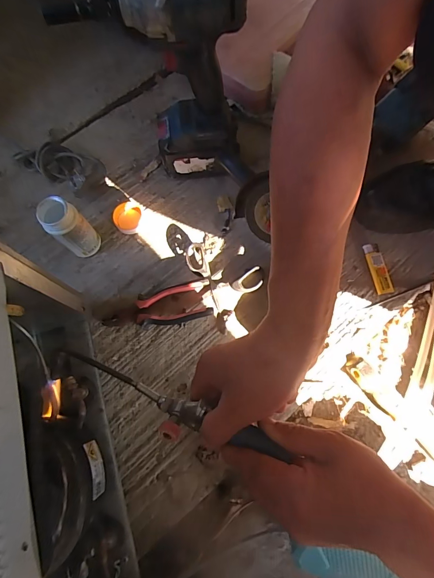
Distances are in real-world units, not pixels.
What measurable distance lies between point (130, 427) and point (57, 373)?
4.81 inches

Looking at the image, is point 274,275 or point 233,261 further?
point 233,261

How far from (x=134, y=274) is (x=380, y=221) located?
0.391 metres

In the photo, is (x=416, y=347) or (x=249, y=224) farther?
(x=416, y=347)

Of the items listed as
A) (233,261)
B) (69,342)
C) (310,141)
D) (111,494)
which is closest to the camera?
(310,141)

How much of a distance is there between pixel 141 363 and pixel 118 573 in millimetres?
239

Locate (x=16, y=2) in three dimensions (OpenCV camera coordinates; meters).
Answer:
(-0.395, -0.564, 0.624)

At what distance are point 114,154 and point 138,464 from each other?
49.4 centimetres

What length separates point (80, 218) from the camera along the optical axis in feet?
1.441

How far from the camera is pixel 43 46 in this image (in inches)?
22.75

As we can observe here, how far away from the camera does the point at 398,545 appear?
0.735 ft

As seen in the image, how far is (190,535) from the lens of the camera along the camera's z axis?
0.410 metres

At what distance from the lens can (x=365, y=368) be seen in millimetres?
440

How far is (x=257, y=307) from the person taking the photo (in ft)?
1.558

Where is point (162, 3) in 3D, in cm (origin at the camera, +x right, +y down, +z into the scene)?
(-5.2, -27.6, 30.6)

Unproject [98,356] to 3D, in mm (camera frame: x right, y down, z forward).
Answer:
(-171, 97, 456)

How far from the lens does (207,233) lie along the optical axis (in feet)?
1.684

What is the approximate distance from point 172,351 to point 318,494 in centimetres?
27.1

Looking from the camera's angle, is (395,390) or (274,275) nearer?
(274,275)

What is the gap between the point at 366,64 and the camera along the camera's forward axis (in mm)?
232

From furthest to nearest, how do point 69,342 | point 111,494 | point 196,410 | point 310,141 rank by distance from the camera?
point 69,342 → point 111,494 → point 196,410 → point 310,141

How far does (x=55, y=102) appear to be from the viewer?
1.874ft

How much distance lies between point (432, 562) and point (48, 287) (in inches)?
15.68
